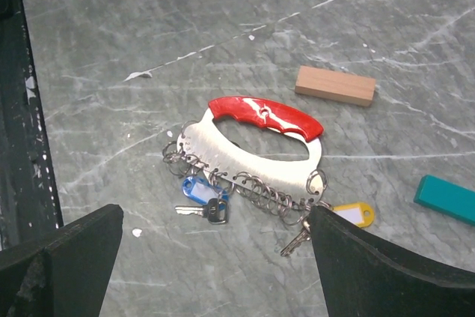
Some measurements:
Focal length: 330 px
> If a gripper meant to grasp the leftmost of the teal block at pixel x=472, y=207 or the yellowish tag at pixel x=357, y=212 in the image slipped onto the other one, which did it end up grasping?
The teal block
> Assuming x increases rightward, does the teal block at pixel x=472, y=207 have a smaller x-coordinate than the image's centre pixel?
No
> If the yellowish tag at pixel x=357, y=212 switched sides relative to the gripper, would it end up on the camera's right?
No
